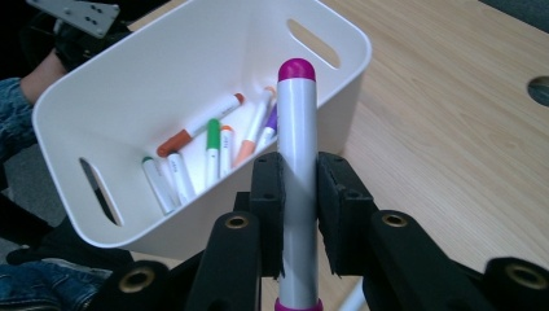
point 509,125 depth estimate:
33 cm
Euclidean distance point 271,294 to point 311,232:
22 cm
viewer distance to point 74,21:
32 cm
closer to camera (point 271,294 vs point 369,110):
Point 271,294
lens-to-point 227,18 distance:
31 cm
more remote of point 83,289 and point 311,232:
Point 83,289
